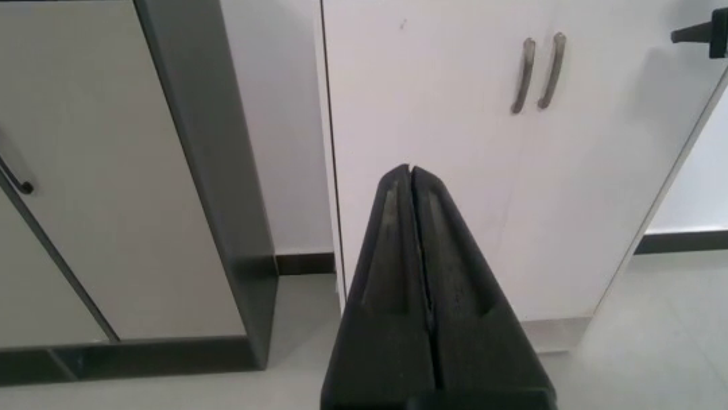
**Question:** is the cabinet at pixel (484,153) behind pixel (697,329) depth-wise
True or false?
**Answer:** false

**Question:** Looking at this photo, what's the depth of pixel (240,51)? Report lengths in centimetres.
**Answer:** I'd estimate 71.8 centimetres.

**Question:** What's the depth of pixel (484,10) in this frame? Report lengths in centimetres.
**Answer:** Approximately 43.5 centimetres.

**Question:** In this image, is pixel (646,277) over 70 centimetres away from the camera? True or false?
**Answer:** true

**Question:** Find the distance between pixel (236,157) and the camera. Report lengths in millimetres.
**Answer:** 737 millimetres from the camera.

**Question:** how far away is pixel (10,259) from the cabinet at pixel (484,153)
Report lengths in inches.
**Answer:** Just about 26.6 inches.

